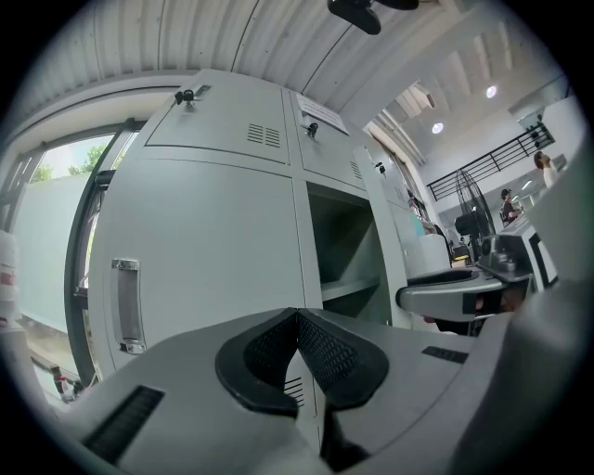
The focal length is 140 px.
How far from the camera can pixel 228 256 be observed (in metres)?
0.158

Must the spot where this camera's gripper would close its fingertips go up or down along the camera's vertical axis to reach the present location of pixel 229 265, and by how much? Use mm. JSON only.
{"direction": "up", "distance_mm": 21}

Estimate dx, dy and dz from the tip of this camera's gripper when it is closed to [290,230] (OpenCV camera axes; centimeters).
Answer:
(-1.8, -6.5, 9.9)

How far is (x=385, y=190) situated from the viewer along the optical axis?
440 mm

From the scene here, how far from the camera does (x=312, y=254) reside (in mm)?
215

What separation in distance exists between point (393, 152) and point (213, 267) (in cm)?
564.0

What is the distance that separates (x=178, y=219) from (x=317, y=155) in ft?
1.006

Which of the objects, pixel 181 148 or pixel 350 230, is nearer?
pixel 181 148

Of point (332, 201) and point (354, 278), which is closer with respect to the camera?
point (332, 201)

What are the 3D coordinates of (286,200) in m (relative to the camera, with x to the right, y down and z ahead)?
(-0.018, -0.061, 0.221)

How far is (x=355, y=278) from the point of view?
45.6cm

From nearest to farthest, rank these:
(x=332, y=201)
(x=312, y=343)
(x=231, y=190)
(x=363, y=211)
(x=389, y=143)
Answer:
(x=312, y=343) < (x=231, y=190) < (x=332, y=201) < (x=363, y=211) < (x=389, y=143)

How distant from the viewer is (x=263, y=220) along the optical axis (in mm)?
193

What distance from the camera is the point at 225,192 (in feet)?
0.580

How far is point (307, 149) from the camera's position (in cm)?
29.1

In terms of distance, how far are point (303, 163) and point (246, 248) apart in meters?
0.208

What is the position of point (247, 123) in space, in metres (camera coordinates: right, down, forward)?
(-0.103, -0.237, 0.232)

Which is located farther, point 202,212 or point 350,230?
point 350,230

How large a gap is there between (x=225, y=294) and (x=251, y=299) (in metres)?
0.031

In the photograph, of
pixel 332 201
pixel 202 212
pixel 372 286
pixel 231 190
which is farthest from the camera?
pixel 372 286

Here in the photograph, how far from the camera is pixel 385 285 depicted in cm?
35.3

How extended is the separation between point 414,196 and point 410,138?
2.109 meters

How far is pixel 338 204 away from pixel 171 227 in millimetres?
356

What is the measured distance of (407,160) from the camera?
3.995m

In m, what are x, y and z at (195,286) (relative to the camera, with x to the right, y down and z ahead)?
(-0.113, 0.053, 0.130)

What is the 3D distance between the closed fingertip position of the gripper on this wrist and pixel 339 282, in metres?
0.451

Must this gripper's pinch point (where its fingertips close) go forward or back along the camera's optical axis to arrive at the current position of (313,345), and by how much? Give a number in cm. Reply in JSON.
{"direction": "back", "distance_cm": 3.4}
